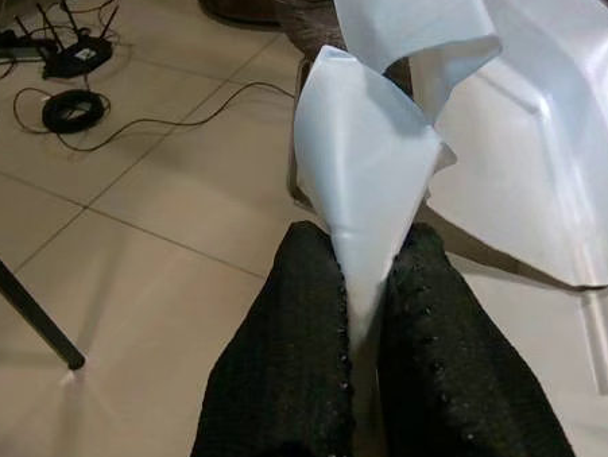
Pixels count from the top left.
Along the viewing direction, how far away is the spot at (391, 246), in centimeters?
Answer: Roughly 7.9 cm.
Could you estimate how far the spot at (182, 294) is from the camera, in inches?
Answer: Looks like 39.0 in.
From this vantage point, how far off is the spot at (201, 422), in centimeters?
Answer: It's roughly 6.4 cm from the lens.
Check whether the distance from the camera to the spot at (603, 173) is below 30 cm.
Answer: yes
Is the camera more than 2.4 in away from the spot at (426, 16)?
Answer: yes
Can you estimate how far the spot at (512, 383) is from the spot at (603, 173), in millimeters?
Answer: 181 mm
